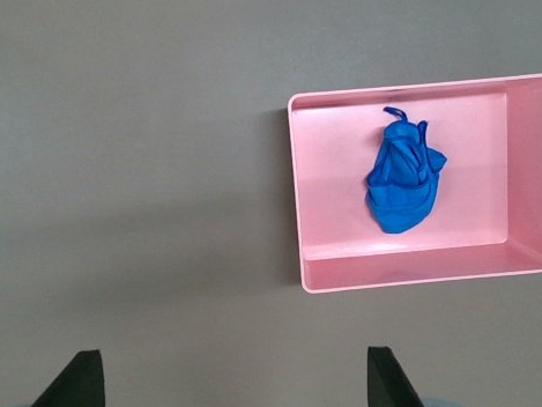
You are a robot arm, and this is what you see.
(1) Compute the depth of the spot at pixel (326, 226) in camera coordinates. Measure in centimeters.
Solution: 64.4
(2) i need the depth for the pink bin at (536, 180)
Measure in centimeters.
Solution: 58.5
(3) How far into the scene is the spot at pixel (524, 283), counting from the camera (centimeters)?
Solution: 66.6
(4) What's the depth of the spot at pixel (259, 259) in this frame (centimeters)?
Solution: 65.0
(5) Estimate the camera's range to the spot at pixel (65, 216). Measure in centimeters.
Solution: 63.3
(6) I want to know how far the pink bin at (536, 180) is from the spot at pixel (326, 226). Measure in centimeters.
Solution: 28.2
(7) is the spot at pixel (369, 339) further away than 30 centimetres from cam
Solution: Yes.
